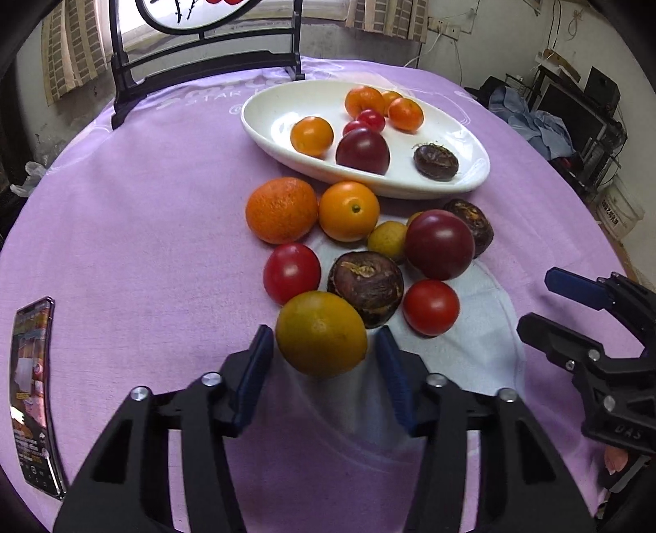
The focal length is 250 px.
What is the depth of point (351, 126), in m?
0.20
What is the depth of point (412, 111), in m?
0.23
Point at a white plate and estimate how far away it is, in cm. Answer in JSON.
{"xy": [269, 113], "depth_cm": 23.3}
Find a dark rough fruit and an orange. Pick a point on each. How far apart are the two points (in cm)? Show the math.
Dark rough fruit: at (367, 280), depth ≈ 12.4 cm
Orange: at (281, 210), depth ≈ 13.3 cm
Difference across the image ≈ 5.9 cm
Depth difference = 13.3 - 12.4 = 0.9 cm
Total distance = √(difference across the image² + depth difference²) = √(5.9² + 0.9²) = 6.0 cm
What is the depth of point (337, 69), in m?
0.40
